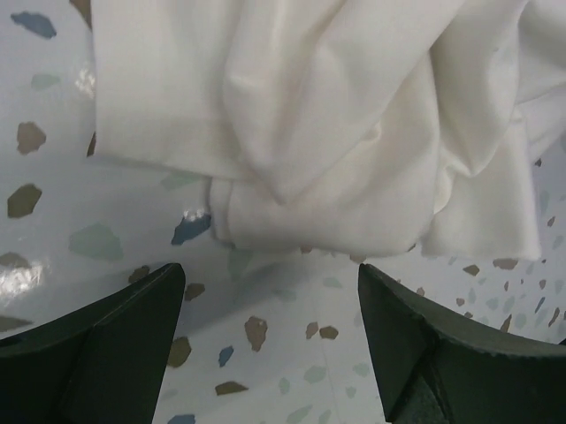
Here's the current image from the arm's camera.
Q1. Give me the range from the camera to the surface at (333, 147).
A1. About 13 cm

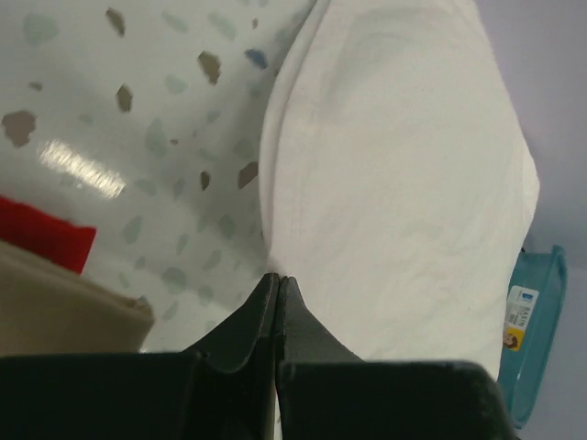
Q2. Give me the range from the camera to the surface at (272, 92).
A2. About 25 cm

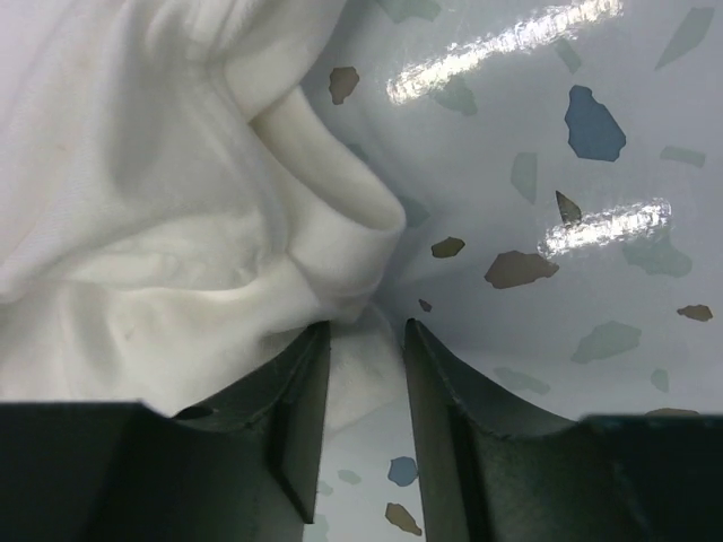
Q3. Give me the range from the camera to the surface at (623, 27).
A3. About 11 cm

